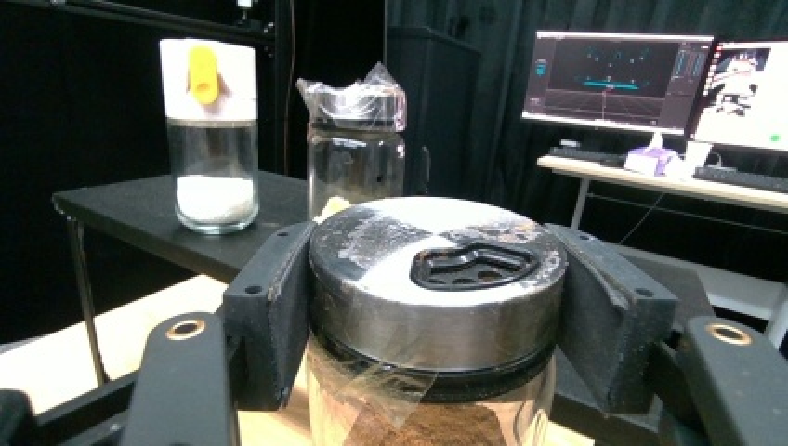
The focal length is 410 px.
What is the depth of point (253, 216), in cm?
31.3
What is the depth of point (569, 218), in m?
1.95
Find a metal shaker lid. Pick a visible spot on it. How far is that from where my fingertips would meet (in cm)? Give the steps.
Where the fingertips would meet: at (425, 246), depth ≈ 11.2 cm
Metal shaker lid: at (437, 270), depth ≈ 7.7 cm
Forward = object depth - fingertip depth = 7.7 - 11.2 = -3.5 cm
Right of the fingertips ≈ 0.0 cm
Down from the fingertips ≈ 0.2 cm
Total distance = √(forward² + right² + down²) = √((-3.5)² + 0.0² + 0.2²) = 3.5 cm
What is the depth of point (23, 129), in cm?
95.7
